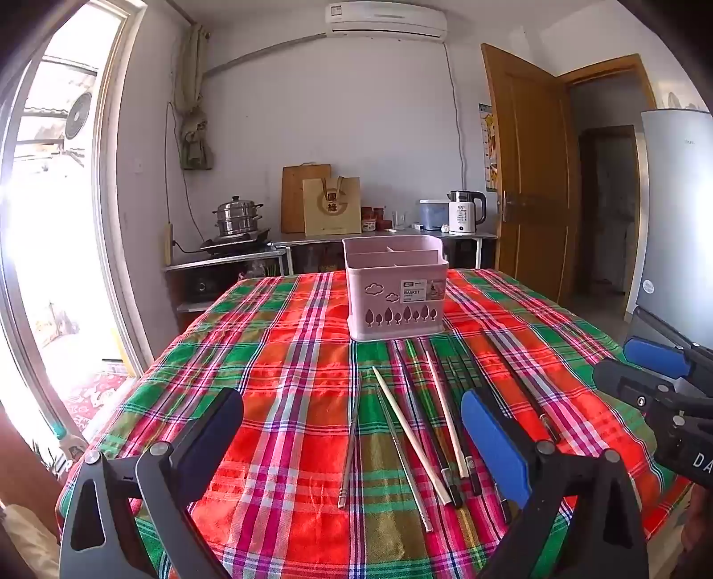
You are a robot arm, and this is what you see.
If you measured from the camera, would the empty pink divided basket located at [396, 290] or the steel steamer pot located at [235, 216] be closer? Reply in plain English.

The empty pink divided basket located at [396, 290] and the steel steamer pot located at [235, 216] differ in depth, and the closer of them is the empty pink divided basket.

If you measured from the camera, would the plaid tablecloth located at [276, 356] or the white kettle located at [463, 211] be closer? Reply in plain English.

The plaid tablecloth located at [276, 356] and the white kettle located at [463, 211] differ in depth, and the closer of them is the plaid tablecloth.

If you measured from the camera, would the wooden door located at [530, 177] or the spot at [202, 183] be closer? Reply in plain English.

The wooden door located at [530, 177] and the spot at [202, 183] differ in depth, and the closer of them is the wooden door located at [530, 177].

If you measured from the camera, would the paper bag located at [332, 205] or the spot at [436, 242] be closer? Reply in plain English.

The paper bag located at [332, 205] and the spot at [436, 242] differ in depth, and the closer of them is the spot at [436, 242].

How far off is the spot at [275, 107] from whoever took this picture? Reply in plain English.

From where the picture was taken, the spot at [275, 107] is about 138.1 cm away.

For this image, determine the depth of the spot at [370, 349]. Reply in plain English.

The distance from the camera to the spot at [370, 349] is 37.7 cm.

